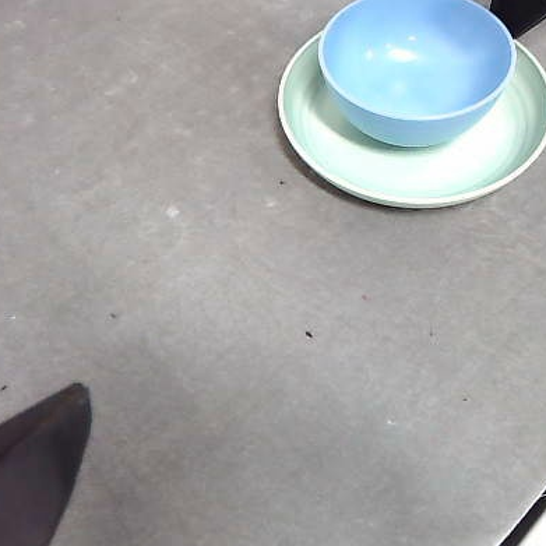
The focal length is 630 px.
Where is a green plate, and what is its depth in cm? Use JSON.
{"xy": [461, 171], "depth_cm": 44.2}
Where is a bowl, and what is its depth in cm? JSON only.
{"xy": [418, 62], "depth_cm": 49.5}
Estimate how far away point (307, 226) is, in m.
0.431
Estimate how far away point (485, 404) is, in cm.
36.1
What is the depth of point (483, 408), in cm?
36.0
